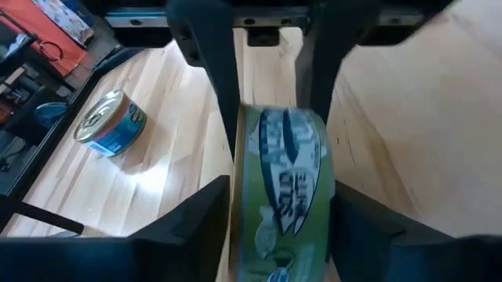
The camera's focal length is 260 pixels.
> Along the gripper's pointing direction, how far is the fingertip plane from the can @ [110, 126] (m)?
0.193
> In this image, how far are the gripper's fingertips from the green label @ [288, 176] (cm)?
2.9
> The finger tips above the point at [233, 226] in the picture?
yes
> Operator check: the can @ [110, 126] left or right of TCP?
left
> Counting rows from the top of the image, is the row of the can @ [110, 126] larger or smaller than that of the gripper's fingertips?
smaller
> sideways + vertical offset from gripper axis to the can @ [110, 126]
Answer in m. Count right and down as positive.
-0.180, 0.029
